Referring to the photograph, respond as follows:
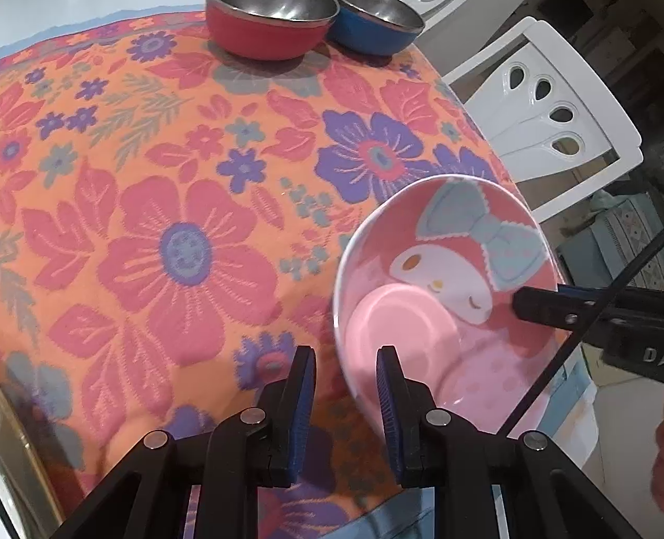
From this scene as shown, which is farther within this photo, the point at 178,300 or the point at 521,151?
the point at 521,151

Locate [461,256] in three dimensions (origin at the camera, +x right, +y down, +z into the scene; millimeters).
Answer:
(78, -8, 182)

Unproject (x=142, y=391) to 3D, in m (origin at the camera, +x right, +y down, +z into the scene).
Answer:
(-0.093, 0.059, 0.129)

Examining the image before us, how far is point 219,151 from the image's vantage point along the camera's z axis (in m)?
0.192

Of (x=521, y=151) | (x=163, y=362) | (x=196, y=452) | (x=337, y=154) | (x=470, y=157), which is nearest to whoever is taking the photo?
(x=196, y=452)

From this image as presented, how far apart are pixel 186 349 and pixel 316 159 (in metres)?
0.151

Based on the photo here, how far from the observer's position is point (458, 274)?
0.189m

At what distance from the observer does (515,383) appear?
154mm

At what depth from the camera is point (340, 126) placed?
240 mm

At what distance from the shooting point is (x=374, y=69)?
296mm

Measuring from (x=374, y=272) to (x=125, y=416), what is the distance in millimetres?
152

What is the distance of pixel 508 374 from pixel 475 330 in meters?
0.037

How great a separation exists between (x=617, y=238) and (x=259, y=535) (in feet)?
6.228

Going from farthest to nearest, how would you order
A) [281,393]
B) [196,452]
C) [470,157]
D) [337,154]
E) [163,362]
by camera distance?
[470,157] → [337,154] → [163,362] → [281,393] → [196,452]

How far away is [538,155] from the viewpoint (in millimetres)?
472

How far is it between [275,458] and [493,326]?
0.160 metres

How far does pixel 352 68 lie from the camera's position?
0.283 m

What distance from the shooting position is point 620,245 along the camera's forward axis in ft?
3.863

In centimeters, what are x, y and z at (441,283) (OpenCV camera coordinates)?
(6.9, 0.9, 19.5)

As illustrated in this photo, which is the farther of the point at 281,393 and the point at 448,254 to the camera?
the point at 448,254

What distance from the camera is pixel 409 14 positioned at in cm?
28.6

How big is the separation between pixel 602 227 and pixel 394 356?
6.093ft

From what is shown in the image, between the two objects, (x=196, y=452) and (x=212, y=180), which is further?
(x=212, y=180)
